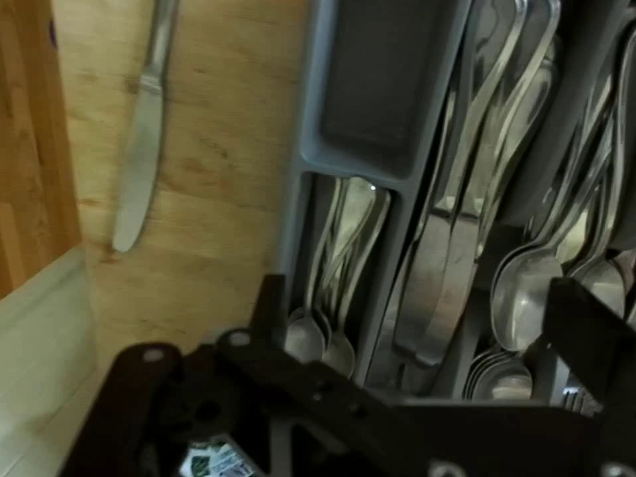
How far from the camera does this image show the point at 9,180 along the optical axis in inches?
56.64

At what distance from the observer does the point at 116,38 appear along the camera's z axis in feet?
0.972

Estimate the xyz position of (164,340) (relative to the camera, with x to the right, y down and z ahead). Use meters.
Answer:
(-0.126, 0.084, 0.401)

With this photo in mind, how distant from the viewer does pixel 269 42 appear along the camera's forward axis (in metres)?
0.282

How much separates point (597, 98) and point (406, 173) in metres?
0.106

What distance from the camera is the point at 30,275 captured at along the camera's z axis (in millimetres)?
1626

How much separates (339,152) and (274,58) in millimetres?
69

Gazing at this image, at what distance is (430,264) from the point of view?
308 millimetres

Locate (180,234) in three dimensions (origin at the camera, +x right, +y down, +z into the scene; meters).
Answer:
(-0.099, -0.003, 0.353)

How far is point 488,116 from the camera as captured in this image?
0.260m

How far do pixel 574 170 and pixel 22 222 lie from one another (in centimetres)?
163.2

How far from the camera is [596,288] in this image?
0.285 meters

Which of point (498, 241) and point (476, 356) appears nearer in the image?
point (498, 241)

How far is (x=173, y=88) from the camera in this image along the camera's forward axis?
0.304 metres

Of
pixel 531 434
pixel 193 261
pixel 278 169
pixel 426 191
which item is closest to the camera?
pixel 531 434

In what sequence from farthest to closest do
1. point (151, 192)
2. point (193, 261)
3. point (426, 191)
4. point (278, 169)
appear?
point (193, 261), point (151, 192), point (278, 169), point (426, 191)

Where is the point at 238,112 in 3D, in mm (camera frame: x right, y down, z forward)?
(-50, -79, 304)

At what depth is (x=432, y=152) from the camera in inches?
11.01

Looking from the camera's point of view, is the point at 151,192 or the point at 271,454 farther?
the point at 151,192

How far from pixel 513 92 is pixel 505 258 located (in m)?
0.098

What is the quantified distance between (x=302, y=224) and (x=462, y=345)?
0.441 ft

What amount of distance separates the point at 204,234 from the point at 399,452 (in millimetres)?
294
